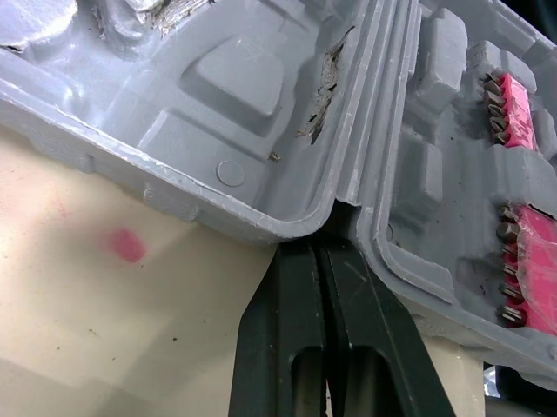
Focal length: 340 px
pixel column 47, row 13 to pixel column 160, row 32 straight line (cm): 3
pixel column 182, row 159 to pixel column 103, row 127 straight line (cm): 2
pixel column 326, row 156 to pixel column 521, row 283 straight line (cm): 8
pixel column 160, row 32 depth (from camera) (cm): 10
front-most of pixel column 103, row 127, pixel column 521, row 283: pixel column 103, row 127
pixel column 182, row 159 distance from viewpoint (cm): 9
range to pixel column 326, row 156 (cm): 9
distance camera to pixel column 533, row 93 (cm): 17
